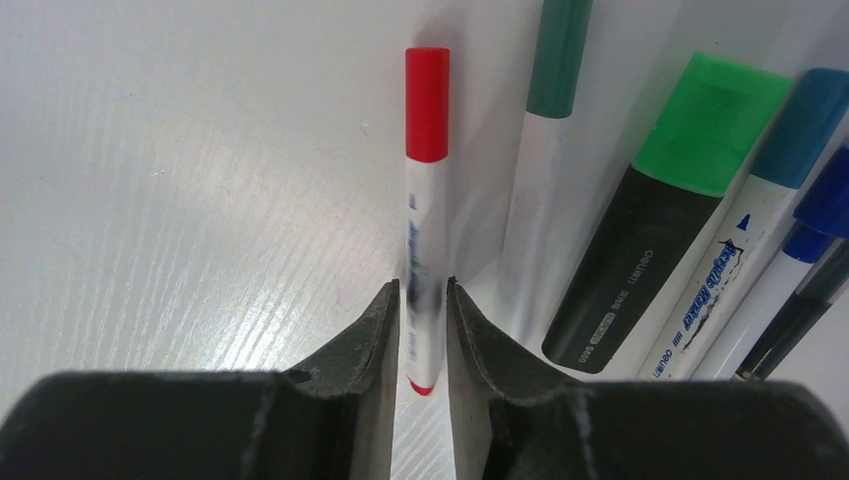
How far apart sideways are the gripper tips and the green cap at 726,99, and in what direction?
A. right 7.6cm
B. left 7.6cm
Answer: A. right 7.6cm
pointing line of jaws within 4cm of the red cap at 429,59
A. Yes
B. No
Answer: B. No
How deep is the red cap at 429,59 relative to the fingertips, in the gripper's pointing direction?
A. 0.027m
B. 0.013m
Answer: A. 0.027m
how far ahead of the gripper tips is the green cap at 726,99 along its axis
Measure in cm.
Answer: 1.4cm.
